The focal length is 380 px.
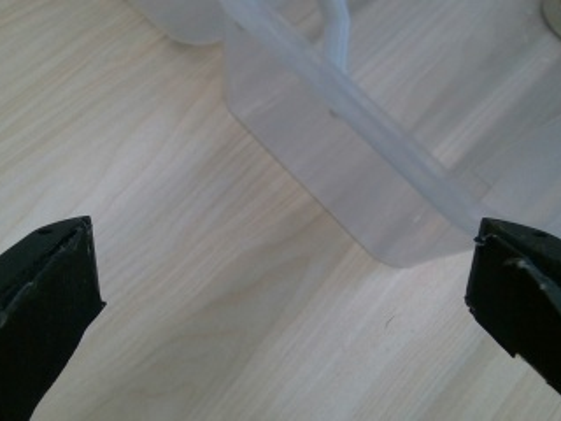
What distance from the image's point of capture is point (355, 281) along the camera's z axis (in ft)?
0.748

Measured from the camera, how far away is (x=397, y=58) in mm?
284

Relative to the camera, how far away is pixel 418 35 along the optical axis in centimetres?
29.4

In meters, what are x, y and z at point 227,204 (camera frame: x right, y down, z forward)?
(-0.033, -0.004, 0.230)

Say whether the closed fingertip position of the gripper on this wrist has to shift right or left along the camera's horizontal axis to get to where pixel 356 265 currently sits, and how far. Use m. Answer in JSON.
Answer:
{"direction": "right", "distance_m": 0.045}

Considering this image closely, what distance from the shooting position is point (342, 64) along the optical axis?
27.5 centimetres

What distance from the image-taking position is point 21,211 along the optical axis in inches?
8.23

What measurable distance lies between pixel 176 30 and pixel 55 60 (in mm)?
84

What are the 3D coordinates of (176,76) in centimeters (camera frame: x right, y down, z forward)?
(-7.1, -9.1, 25.2)

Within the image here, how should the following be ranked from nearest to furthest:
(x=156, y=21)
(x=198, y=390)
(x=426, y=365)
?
(x=198, y=390)
(x=426, y=365)
(x=156, y=21)

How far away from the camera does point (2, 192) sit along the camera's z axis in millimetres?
211

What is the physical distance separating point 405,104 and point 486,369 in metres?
0.173

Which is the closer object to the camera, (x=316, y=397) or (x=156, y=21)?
(x=316, y=397)

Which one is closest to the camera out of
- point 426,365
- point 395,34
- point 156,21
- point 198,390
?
point 198,390

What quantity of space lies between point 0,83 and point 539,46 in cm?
38.9

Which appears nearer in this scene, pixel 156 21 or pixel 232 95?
pixel 232 95

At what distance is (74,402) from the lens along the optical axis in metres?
0.186

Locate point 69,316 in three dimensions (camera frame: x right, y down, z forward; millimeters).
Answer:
(-44, 22, 76)

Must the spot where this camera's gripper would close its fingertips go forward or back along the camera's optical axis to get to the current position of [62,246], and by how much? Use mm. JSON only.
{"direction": "back", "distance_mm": 40}

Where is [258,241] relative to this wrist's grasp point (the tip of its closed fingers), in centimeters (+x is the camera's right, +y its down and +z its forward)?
(-1.3, 1.1, 11.2)

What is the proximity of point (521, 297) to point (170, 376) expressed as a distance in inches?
6.85

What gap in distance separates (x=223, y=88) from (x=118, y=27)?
0.088m

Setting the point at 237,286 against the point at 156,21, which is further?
the point at 156,21

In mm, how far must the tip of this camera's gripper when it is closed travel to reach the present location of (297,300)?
115

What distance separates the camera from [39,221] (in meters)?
0.209

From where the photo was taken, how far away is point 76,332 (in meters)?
0.079
